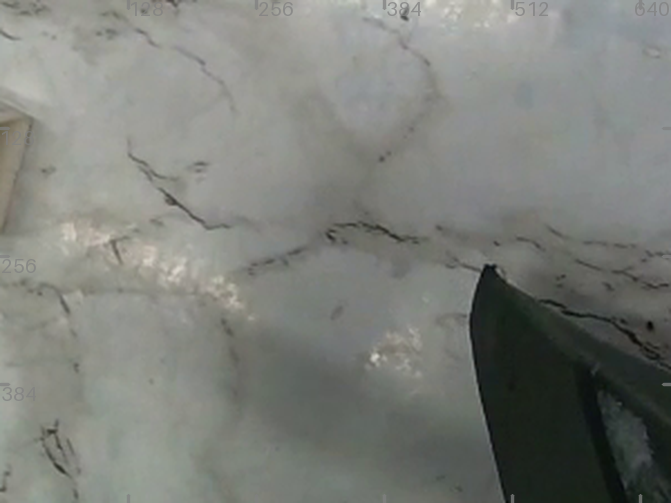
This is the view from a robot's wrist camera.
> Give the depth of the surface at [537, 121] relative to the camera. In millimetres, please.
162 millimeters.
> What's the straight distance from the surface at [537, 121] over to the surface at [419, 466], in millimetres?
71 millimeters.
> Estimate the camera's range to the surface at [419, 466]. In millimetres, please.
178 millimeters.
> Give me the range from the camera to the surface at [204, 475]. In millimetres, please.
195 millimeters.
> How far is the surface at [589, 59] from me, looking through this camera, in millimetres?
158 millimeters.
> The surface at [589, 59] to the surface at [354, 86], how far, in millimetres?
44 millimeters.
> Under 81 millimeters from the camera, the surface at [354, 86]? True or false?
False.
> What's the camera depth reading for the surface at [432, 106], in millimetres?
168 millimeters.
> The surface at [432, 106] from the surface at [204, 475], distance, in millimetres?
94 millimeters.
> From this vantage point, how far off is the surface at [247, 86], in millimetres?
180 millimeters.
